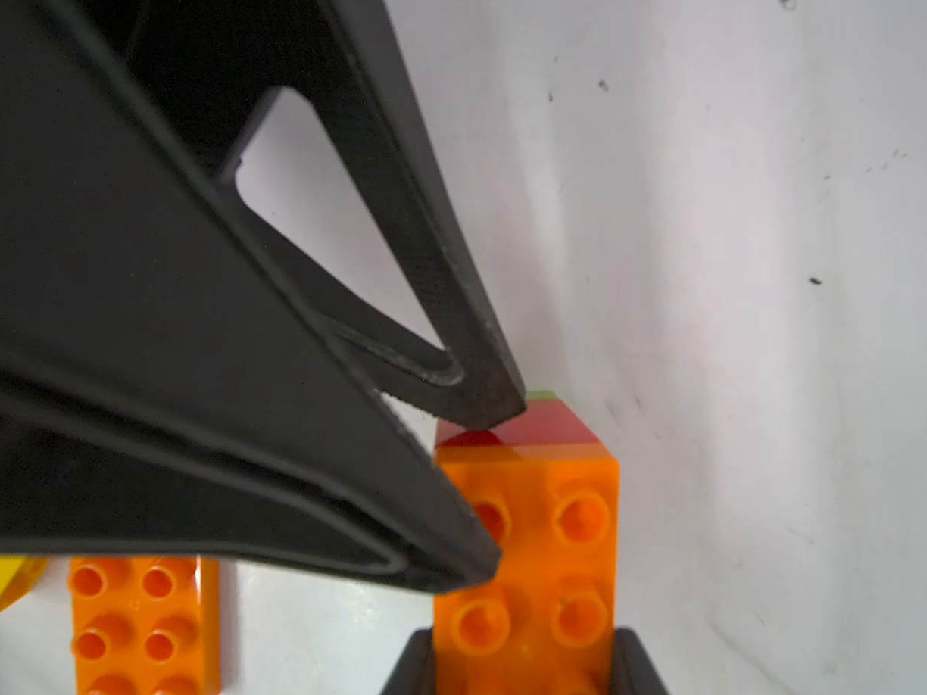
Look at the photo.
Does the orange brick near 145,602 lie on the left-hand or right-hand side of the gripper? Left
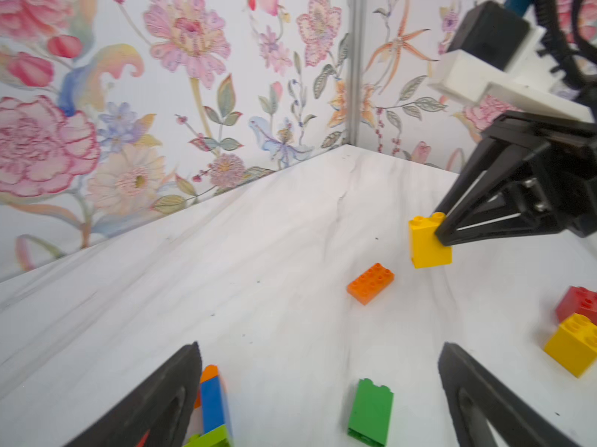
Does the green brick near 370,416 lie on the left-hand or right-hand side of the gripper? Right
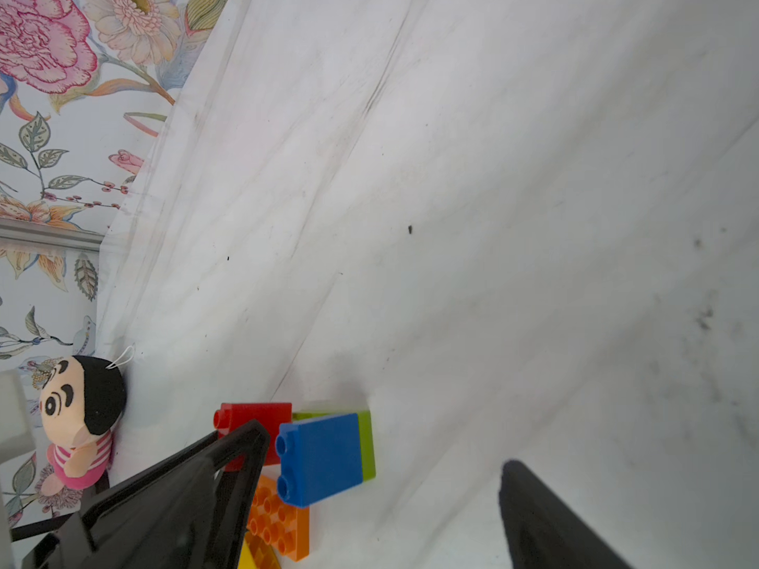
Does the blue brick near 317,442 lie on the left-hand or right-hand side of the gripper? Left
